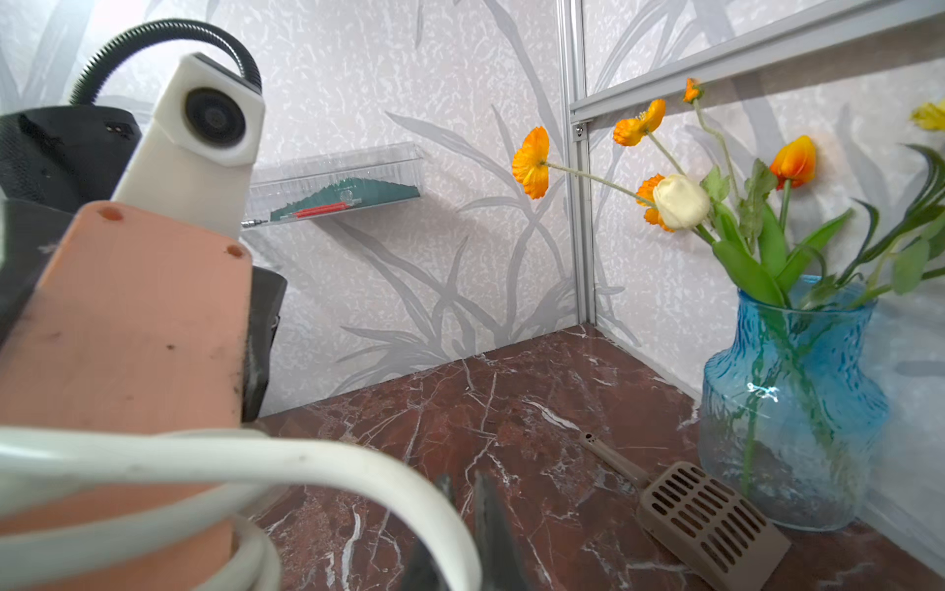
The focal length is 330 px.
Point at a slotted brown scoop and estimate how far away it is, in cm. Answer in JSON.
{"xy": [710, 516], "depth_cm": 30.3}
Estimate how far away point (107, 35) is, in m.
0.47
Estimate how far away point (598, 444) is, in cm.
41.6
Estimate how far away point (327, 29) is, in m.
0.52
